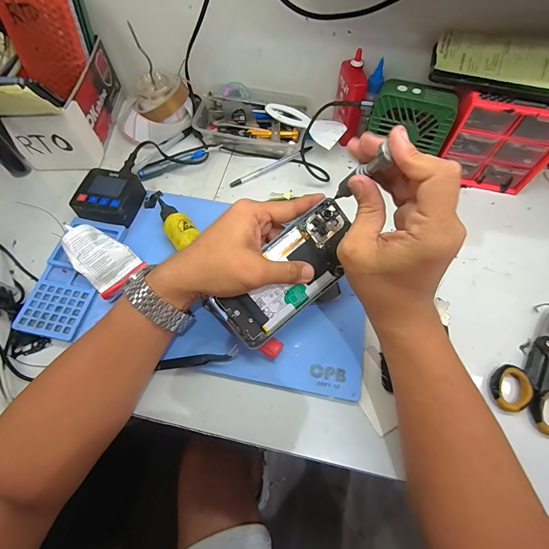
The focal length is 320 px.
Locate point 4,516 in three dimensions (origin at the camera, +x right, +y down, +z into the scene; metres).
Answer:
(-0.204, 0.183, 0.238)

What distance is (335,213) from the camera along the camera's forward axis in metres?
0.33

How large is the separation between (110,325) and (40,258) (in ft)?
0.71

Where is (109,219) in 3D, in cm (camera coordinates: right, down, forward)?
(-20.5, -6.8, 39.2)

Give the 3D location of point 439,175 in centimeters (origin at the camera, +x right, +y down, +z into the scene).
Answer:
(10.3, -6.2, 19.7)

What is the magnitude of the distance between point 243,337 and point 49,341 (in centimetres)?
22.6

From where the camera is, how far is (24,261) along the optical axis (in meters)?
0.40

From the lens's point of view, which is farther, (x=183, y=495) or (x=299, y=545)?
(x=299, y=545)

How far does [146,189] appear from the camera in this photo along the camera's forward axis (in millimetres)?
443

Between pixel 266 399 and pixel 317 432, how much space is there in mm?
60

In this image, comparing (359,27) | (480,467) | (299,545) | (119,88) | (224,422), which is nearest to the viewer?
(480,467)

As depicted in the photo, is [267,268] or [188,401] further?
[188,401]

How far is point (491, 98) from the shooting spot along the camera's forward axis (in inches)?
14.47

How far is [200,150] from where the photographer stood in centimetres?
46.9

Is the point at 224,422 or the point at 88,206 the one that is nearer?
the point at 224,422

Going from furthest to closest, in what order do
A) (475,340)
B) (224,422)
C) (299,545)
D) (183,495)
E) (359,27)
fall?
(299,545), (183,495), (359,27), (475,340), (224,422)

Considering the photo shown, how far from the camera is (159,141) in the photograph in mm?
482

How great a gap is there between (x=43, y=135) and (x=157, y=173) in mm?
146

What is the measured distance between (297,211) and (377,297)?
0.386ft

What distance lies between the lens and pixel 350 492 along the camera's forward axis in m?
0.93

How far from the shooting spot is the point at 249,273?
27.3 cm

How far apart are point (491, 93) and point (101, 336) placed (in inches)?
19.30

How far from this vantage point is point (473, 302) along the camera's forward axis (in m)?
0.38
